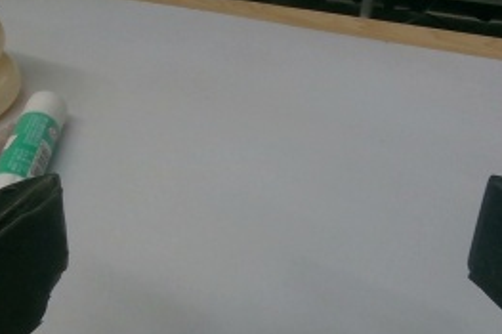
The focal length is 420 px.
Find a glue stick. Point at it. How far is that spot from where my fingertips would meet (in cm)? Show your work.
Where the fingertips would meet: at (257, 191), depth ≈ 11.2 cm
Glue stick: at (21, 163), depth ≈ 21.9 cm
Ahead = object depth - fingertip depth = 21.9 - 11.2 = 10.7 cm
Right of the fingertips ≈ -11.6 cm
Down from the fingertips ≈ -0.9 cm
Straight-line distance = √(ahead² + right² + down²) = √(10.7² + (-11.6)² + (-0.9)²) = 15.8 cm
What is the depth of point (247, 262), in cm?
19.6
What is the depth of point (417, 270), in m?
0.19
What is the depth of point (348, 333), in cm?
16.8
